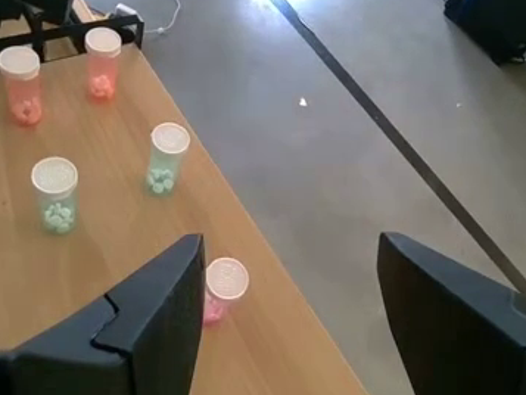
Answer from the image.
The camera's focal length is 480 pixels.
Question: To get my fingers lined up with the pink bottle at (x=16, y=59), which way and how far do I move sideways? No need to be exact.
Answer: Close to 0.18 m left.

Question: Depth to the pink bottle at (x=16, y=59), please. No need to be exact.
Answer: Its depth is about 0.33 m.

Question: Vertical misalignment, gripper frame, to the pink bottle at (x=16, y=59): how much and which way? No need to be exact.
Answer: Looks like 0.01 m up.

